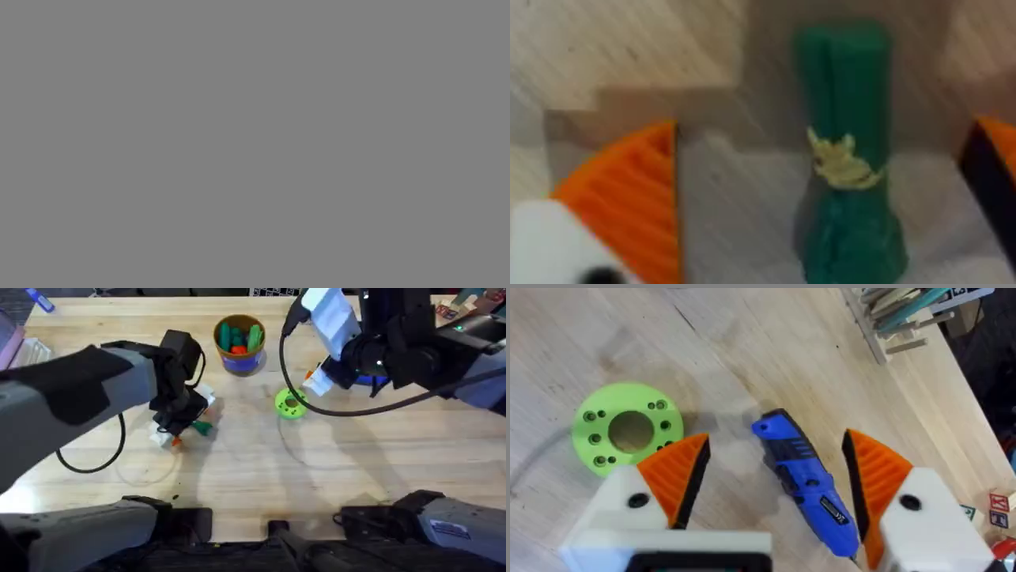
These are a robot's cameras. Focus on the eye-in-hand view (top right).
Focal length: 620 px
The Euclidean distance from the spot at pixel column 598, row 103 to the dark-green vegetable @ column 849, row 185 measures 0.08 meters.
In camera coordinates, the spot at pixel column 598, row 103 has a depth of 0.18 meters.
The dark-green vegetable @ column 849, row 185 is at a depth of 0.19 meters.
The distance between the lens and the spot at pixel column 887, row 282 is 0.22 meters.
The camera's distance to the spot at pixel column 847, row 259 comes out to 0.21 meters.
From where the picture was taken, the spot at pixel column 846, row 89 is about 0.18 meters away.
